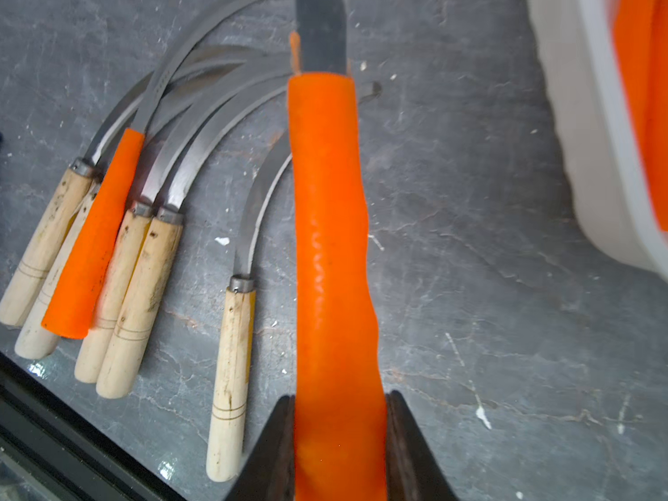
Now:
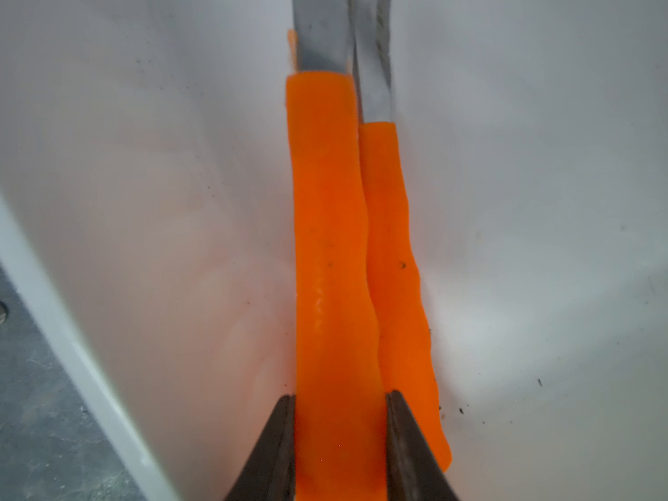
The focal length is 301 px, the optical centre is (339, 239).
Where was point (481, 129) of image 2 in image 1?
out of view
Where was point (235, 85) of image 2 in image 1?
out of view
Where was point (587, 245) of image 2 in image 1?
out of view
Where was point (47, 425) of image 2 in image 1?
[380, 173]
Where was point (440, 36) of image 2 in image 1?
out of view
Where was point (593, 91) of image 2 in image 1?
out of view
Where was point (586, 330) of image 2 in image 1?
out of view
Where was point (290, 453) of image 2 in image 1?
on the gripper
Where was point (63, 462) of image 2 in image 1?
[381, 204]
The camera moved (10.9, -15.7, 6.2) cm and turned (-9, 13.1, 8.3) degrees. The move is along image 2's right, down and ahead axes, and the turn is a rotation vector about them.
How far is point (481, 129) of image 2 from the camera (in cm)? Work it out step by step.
Same point in image 1: out of view, so can't triangulate
Depth by eye ≈ 13.0 cm
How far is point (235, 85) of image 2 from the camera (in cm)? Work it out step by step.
Same point in image 1: out of view, so can't triangulate
Depth by eye ≈ 11.4 cm
